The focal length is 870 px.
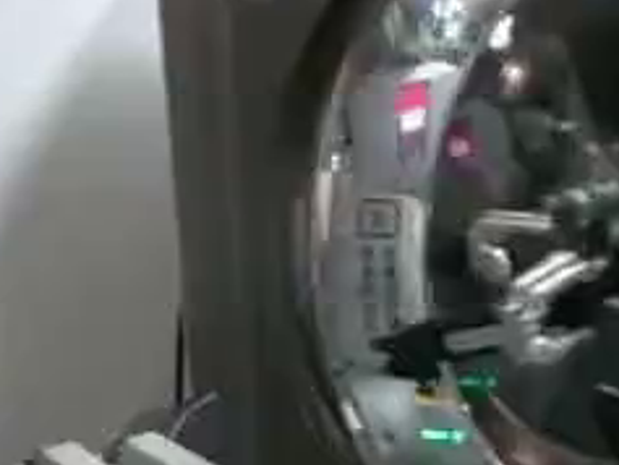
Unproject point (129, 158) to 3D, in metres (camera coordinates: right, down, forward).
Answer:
(-0.253, -0.107, 1.246)

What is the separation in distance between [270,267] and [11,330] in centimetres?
75.6

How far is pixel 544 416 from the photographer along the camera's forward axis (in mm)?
605

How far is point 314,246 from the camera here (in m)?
0.568

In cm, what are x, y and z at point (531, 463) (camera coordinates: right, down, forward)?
(15.5, 16.0, 59.3)

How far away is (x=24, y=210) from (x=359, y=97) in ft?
2.588

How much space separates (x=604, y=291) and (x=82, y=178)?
0.934m

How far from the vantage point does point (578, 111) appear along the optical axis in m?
0.597

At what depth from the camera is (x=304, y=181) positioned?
0.568m

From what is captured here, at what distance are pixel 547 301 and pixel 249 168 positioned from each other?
24.1 cm

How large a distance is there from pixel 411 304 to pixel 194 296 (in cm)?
16.6

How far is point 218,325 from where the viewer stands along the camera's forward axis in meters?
0.610

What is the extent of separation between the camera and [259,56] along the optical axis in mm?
576

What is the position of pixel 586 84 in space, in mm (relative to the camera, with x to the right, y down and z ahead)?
(199, -106, 604)

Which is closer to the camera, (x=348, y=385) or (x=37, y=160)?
(x=348, y=385)

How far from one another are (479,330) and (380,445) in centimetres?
17.9

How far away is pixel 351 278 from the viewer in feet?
1.852

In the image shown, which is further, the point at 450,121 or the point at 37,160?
the point at 37,160

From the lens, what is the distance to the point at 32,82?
121.4cm

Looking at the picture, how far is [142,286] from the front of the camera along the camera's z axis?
4.137 ft

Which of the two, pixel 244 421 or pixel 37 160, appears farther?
pixel 37 160
